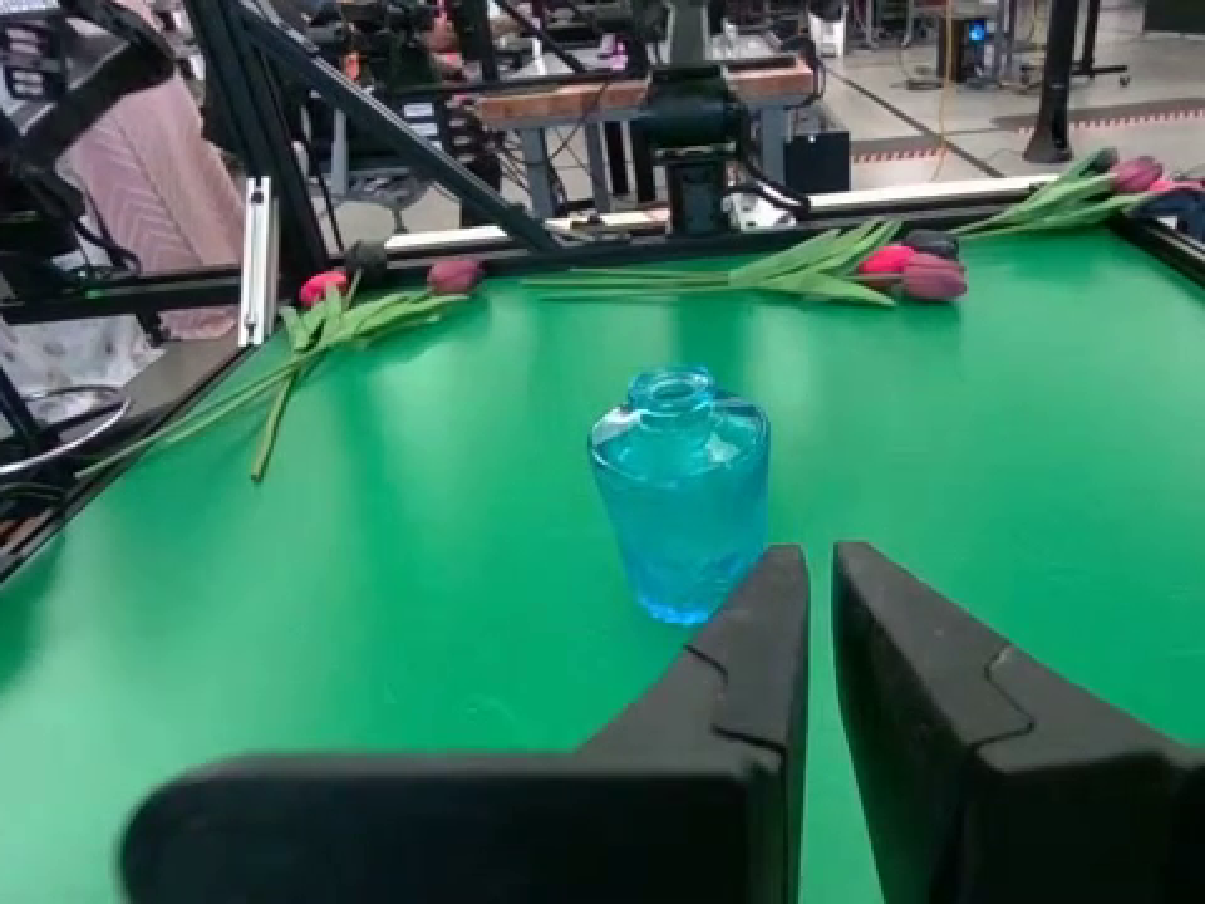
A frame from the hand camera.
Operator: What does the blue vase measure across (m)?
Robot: 0.060
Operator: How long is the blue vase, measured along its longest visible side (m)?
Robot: 0.103
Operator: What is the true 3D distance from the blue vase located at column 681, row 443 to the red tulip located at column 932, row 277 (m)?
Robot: 0.366
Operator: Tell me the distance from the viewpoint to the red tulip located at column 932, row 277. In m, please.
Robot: 0.592
